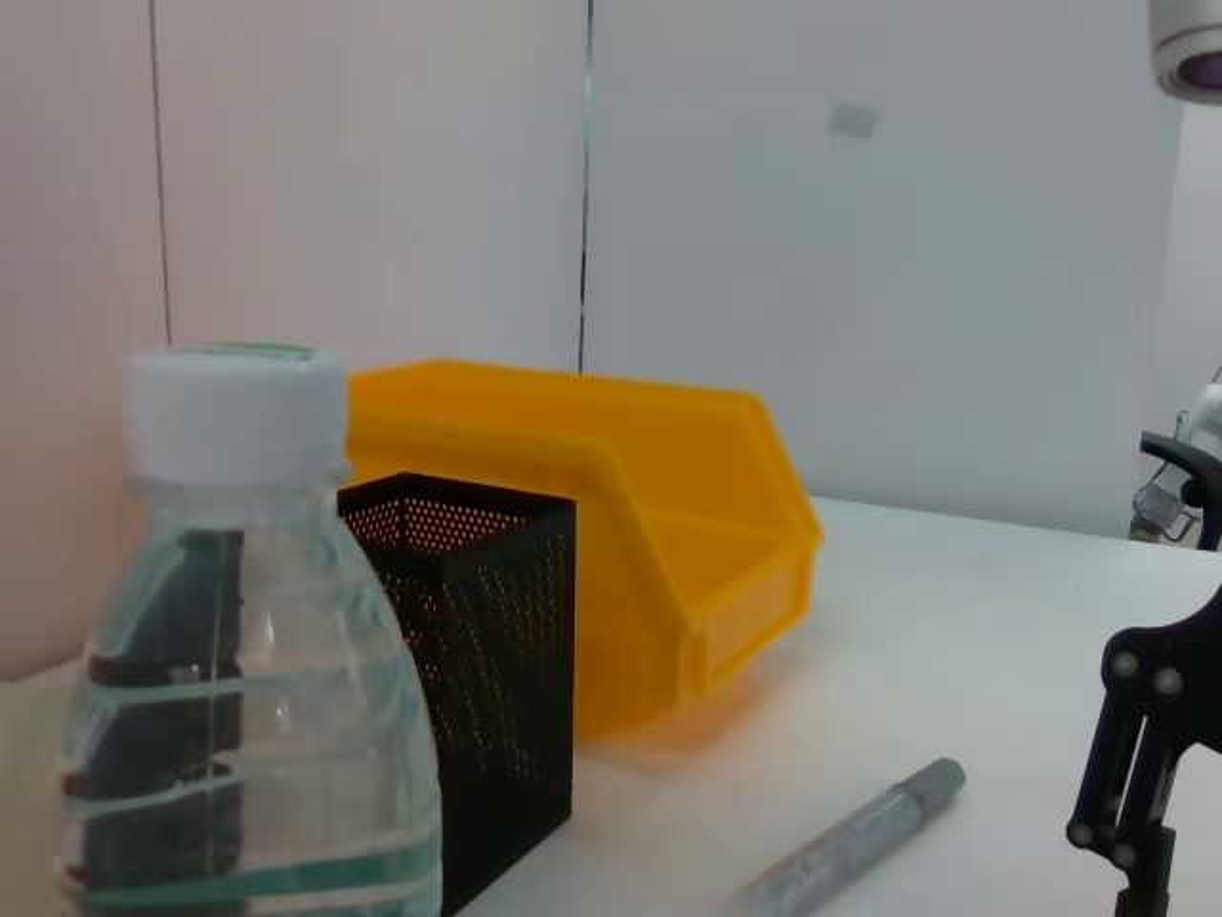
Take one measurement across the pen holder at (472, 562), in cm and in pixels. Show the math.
Actual size ≈ 12.1 cm
Edge pixels: (449, 479), (542, 840)
Apparent size = √((542 - 449)² + (840 - 479)²) = 373 px
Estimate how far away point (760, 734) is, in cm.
45.6
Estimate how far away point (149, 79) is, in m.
0.520
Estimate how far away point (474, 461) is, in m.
0.431
